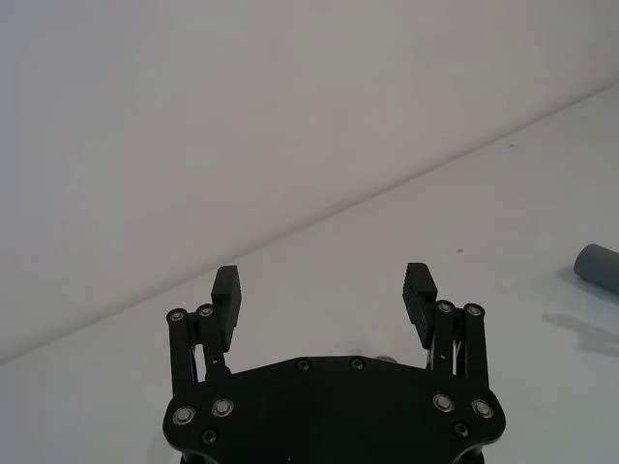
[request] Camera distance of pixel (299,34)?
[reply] around 15.4 inches
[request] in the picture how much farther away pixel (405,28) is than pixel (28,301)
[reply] around 3.3 inches
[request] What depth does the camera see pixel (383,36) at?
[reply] around 17.2 inches
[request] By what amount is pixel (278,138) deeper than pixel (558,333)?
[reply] around 6.8 inches
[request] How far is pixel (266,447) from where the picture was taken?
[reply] around 3.4 inches
